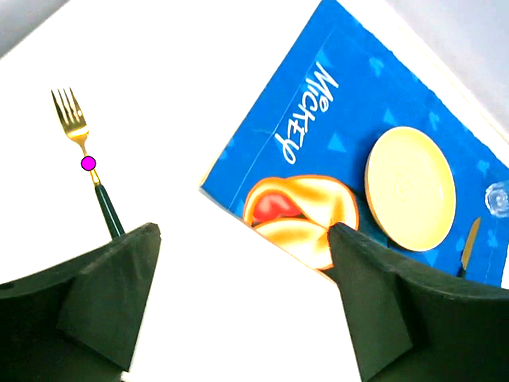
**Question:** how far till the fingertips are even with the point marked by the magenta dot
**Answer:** ~158 millimetres.

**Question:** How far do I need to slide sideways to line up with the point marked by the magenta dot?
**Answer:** Left 177 millimetres.

